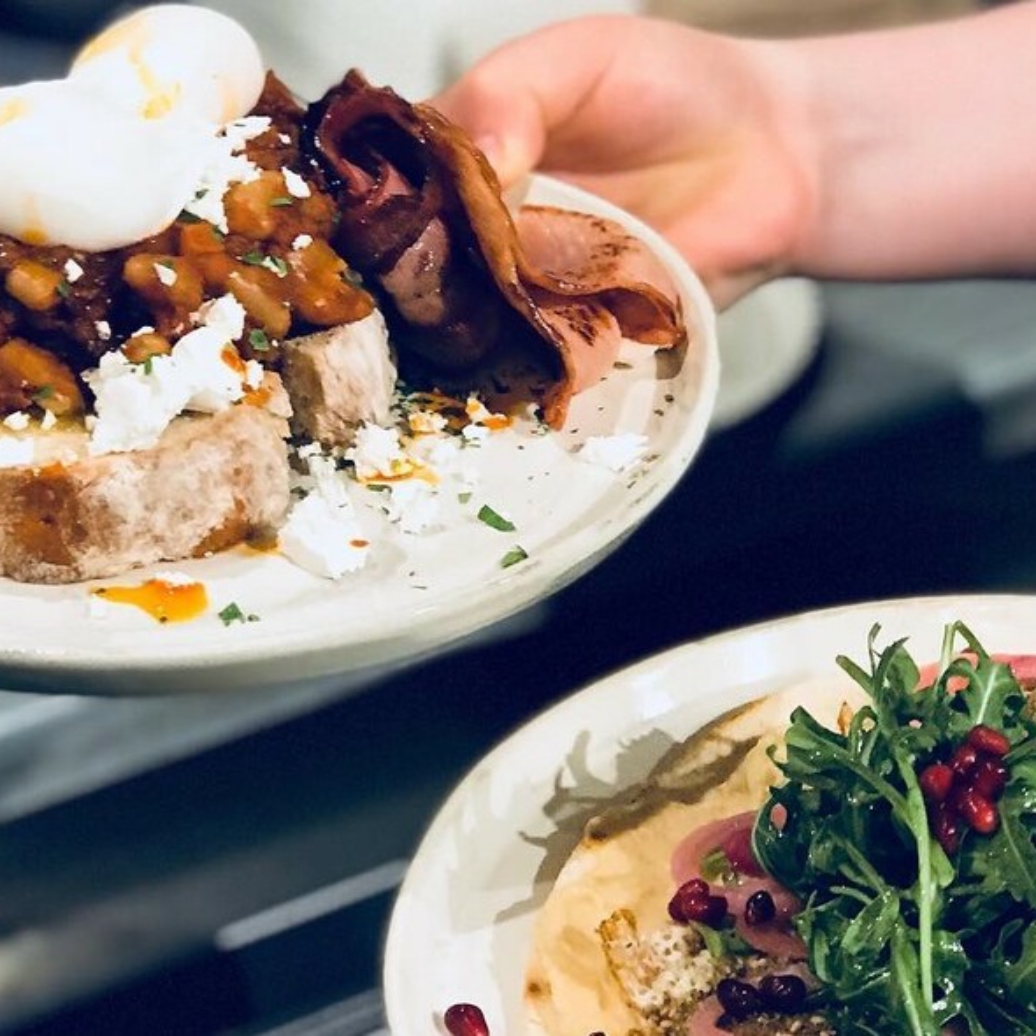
Query: Say which is more distant from the camera: the surface at (1021, 504) or the slice of toast located at (27, 504).
Result: the surface at (1021, 504)
Query: Looking at this photo, what's the depth of the crispy bacon?
Result: 51.8 centimetres
Query: For the log: distance between the crispy bacon located at (480, 251) and the slice of toast located at (27, 504)?
Result: 12.8 centimetres
Query: Is the surface at (122, 847) nearer than 20 centimetres to the camera or not? Reply YES or NO.
Result: NO
